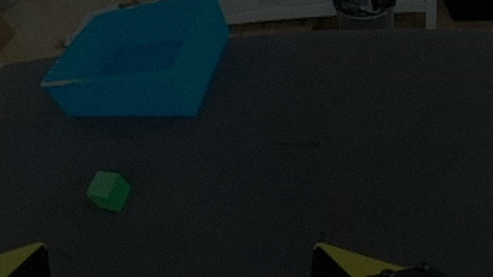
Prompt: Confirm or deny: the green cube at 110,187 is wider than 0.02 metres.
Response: yes

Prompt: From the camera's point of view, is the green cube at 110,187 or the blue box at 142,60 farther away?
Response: the blue box

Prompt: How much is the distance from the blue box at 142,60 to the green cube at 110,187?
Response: about 0.247 metres

